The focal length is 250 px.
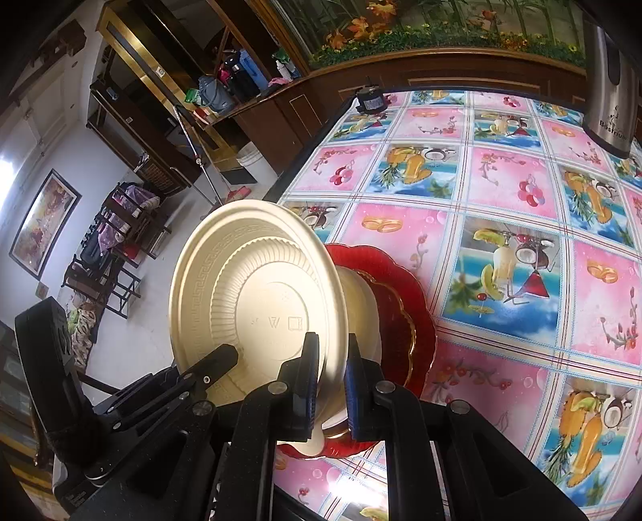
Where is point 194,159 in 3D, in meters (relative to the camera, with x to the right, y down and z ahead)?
(-1.999, -1.747, 3.017)

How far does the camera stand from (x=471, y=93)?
36.2 cm

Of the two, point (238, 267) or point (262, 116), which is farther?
point (262, 116)

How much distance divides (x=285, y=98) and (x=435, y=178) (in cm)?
131.9

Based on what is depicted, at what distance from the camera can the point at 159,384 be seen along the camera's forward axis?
0.148m

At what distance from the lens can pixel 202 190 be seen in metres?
2.639

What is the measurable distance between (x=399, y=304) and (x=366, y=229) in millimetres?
128

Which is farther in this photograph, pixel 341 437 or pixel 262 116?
pixel 262 116

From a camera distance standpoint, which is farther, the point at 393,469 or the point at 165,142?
the point at 165,142

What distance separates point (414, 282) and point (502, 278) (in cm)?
10.2

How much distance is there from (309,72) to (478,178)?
52.75 inches

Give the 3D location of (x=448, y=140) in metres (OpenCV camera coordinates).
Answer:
(0.199, -0.223, 0.325)

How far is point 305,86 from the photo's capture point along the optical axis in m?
1.123

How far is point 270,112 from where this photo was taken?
1.251 metres

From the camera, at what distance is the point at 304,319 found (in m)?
0.156

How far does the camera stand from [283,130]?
4.508 feet

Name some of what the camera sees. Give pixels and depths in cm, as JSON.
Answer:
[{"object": "red plate", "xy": [405, 297], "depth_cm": 20.6}]

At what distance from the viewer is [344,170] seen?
38.8cm
